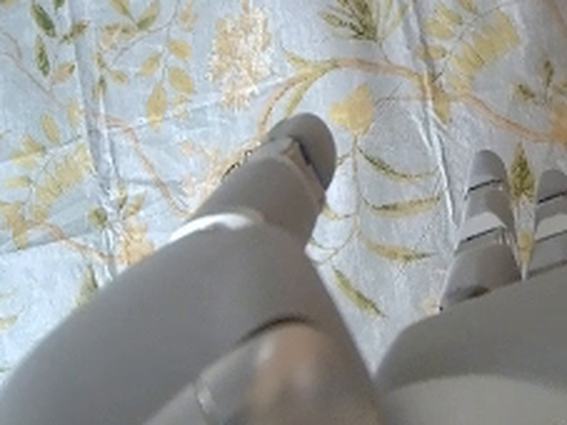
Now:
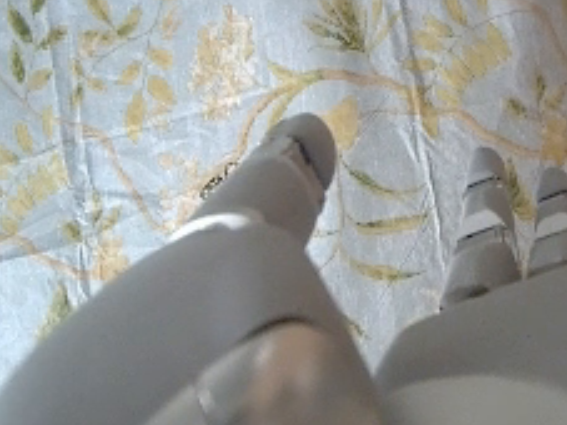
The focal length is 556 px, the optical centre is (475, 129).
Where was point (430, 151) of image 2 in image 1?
[442, 135]
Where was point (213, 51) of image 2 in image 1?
[230, 42]
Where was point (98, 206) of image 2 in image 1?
[123, 193]
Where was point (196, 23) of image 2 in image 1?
[213, 16]
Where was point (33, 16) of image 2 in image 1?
[56, 11]
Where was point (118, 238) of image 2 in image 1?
[142, 224]
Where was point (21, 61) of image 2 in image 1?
[45, 55]
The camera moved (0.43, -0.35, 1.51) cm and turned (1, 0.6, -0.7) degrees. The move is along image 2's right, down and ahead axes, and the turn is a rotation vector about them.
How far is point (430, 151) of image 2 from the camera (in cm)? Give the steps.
Same point in image 1: (442, 135)
Lens distortion: small
With the camera's turn undone = (442, 135) rotated by (-1, -0.6, 0.7) degrees = (436, 144)
Shift in y = 144 - 151 = -7 px, too small to triangulate
Depth by eye: about 48.5 cm
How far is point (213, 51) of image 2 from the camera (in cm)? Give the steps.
Same point in image 1: (230, 42)
Lens distortion: small, but non-square pixels can throw off triangulation
Depth by eye: about 51.6 cm
